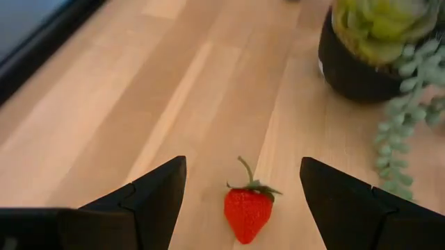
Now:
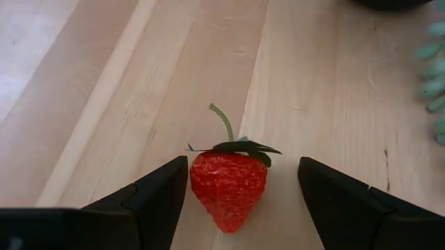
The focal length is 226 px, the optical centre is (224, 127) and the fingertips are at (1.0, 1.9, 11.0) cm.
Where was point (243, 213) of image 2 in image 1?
[257, 231]
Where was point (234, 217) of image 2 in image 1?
[251, 233]
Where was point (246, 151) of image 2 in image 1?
[259, 191]
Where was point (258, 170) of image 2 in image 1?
[266, 204]
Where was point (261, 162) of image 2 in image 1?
[268, 199]
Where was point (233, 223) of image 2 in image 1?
[250, 237]
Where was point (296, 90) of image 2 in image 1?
[294, 150]
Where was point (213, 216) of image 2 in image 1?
[237, 231]
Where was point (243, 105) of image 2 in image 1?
[257, 156]
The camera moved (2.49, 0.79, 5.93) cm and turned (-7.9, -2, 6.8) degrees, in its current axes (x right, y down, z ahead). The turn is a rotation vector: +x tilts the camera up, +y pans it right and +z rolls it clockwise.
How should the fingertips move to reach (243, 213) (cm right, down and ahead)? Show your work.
In image 1: (257, 231)
Lens distortion: small
Corrected for the turn = (257, 231) rotated by (7.9, 2, -6.8) degrees = (273, 191)
Parallax in x = 273 - 243 = 30 px
Pixels from centre = 273 - 224 = 49 px
Depth = (focal length * move right - pixels from centre * move ahead) / parallax = (226 * 2.49 - 49 * 5.93) / 30 = (562.74 - 290.57) / 30 = 272.17 / 30 = 9.1 cm
Right of the camera = (x - centre x) * depth / focal length = (243 - 224) * 9.1 / 226 = 0.8 cm
Down from the camera = (y - centre y) * depth / focal length = (213 - 127) * 9.1 / 226 = 3.5 cm
Offset = (right, down, depth) - fingertips = (0.8, 3.5, 9.1) - (1.0, 1.9, 11.0) = (-0.2, 1.6, -1.9) cm
Is that point where the fingertips would close? yes
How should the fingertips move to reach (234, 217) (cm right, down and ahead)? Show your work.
In image 1: (251, 233)
Lens distortion: small
Corrected for the turn = (251, 233) rotated by (7.9, 2, -6.8) degrees = (267, 193)
Parallax in x = 267 - 234 = 33 px
Pixels from centre = 267 - 224 = 43 px
Depth = (focal length * move right - pixels from centre * move ahead) / parallax = (226 * 2.49 - 43 * 5.93) / 33 = (562.74 - 254.99) / 33 = 307.75 / 33 = 9.3 cm
Right of the camera = (x - centre x) * depth / focal length = (234 - 224) * 9.3 / 226 = 0.4 cm
Down from the camera = (y - centre y) * depth / focal length = (217 - 127) * 9.3 / 226 = 3.7 cm
Offset = (right, down, depth) - fingertips = (0.4, 3.7, 9.3) - (1.0, 1.9, 11.0) = (-0.6, 1.8, -1.7) cm
Is that point where the fingertips would close? maybe
